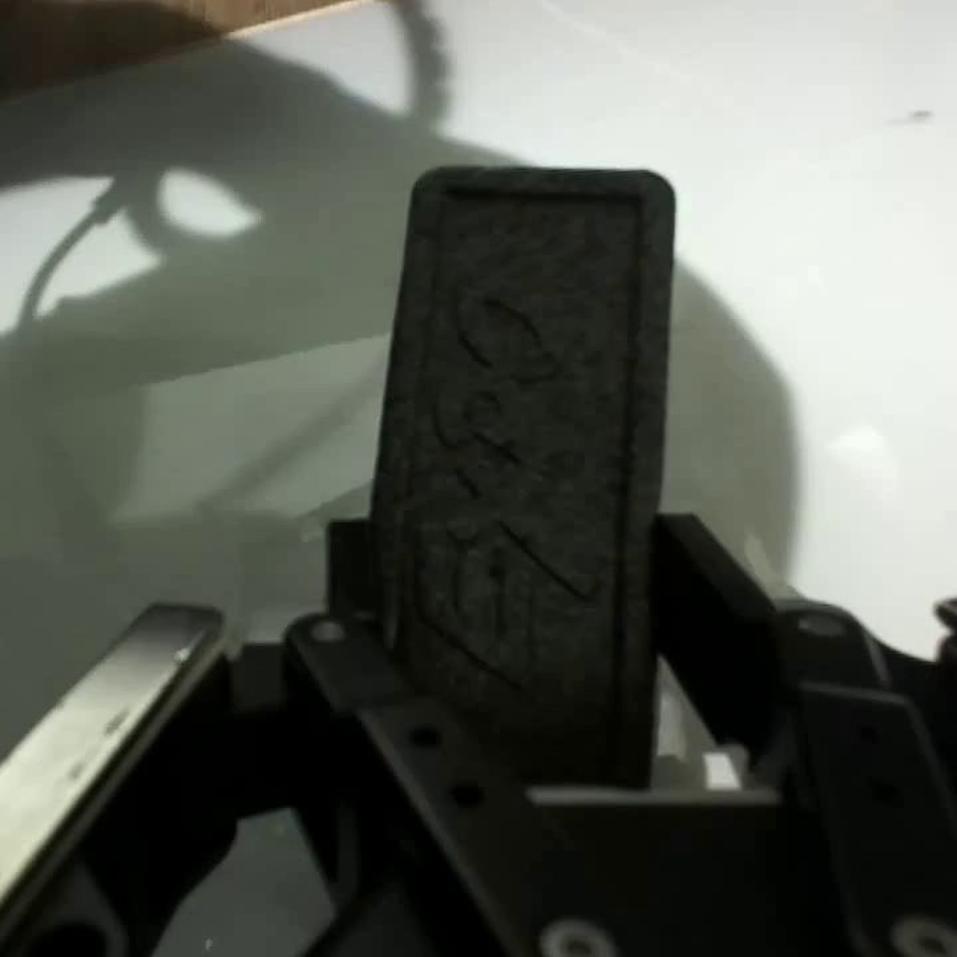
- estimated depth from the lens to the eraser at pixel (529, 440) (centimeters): 17
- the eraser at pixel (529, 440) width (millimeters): 48
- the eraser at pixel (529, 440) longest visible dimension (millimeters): 107
